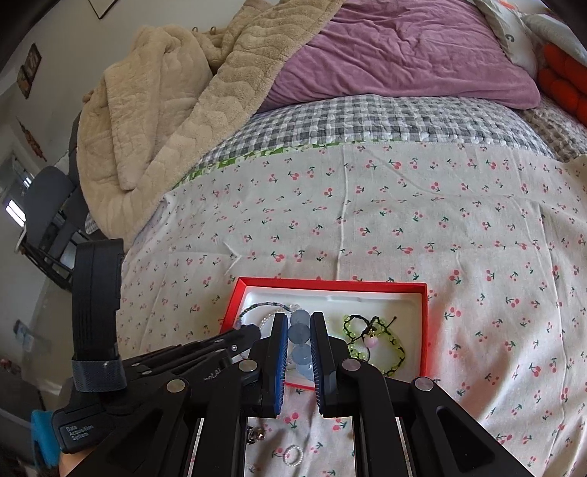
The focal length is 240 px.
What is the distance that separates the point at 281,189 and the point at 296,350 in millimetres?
294

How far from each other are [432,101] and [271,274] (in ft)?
1.567

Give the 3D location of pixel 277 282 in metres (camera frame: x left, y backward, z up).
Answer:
(0.015, -0.220, -0.041)

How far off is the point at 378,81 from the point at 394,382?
0.584 meters

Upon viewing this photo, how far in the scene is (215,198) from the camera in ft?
1.397

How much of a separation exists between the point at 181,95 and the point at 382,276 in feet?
2.680

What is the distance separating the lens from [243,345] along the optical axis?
0.171 meters

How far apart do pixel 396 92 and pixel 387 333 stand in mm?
517

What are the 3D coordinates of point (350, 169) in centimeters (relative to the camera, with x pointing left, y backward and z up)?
(-8.4, -33.4, 10.4)

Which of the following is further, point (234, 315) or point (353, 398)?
point (234, 315)

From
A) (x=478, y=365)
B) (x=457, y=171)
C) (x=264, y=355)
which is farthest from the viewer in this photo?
(x=457, y=171)

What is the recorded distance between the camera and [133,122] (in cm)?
52.0

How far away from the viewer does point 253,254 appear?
0.315m

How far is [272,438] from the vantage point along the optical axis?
0.168 meters

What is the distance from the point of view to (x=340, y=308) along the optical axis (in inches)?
7.84

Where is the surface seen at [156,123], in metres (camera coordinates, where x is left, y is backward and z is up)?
(0.417, -0.577, 0.360)

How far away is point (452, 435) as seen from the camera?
0.039 m

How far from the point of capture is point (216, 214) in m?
0.383

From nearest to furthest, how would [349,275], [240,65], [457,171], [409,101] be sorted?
[349,275], [457,171], [409,101], [240,65]

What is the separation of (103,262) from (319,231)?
241 mm

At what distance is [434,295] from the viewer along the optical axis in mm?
204

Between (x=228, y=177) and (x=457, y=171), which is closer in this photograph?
(x=457, y=171)

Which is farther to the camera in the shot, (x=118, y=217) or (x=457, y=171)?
(x=118, y=217)
